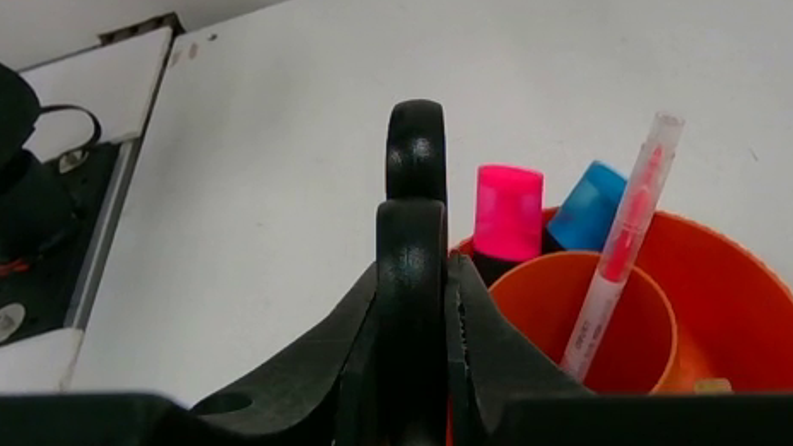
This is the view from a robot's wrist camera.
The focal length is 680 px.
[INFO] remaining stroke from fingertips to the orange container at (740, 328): 32 mm
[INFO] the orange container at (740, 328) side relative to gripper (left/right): Right
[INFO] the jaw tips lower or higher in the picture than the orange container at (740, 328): Higher
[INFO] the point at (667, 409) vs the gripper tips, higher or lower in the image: Lower
